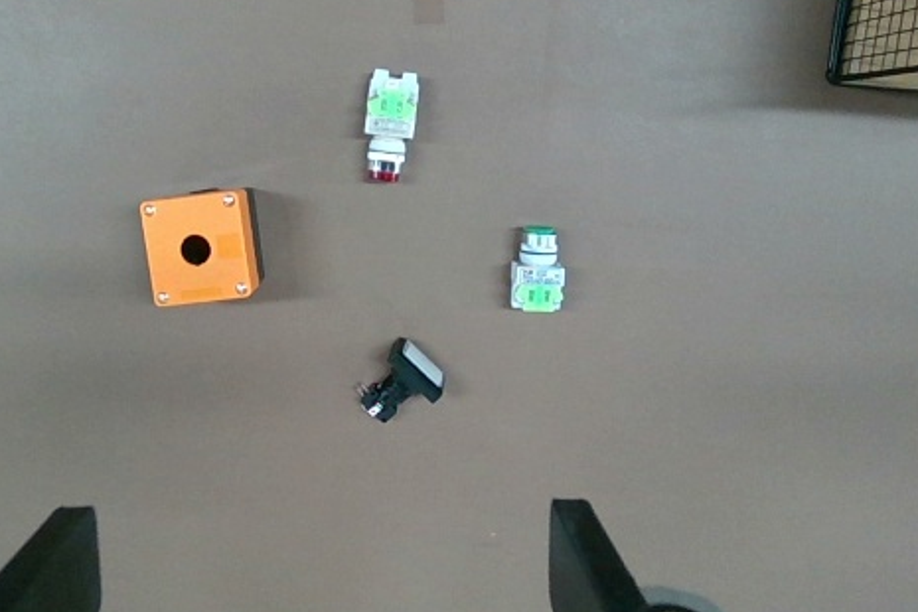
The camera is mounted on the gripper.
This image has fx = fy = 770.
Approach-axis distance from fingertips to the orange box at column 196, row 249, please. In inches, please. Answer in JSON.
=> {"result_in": 15.2}
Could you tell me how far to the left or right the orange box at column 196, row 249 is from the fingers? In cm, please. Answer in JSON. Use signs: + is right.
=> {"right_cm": -12.0}
